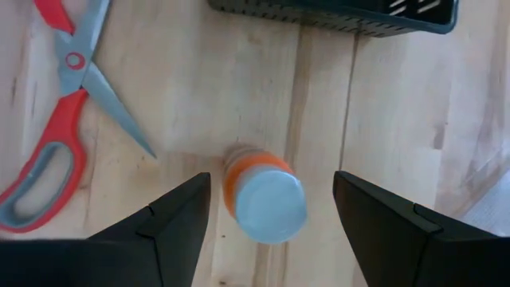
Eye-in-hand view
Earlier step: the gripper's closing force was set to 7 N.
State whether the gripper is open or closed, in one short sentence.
The gripper is open.
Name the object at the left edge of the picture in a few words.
a pair of scissors
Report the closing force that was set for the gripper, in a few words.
7 N
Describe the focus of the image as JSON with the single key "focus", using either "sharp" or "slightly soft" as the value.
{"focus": "slightly soft"}
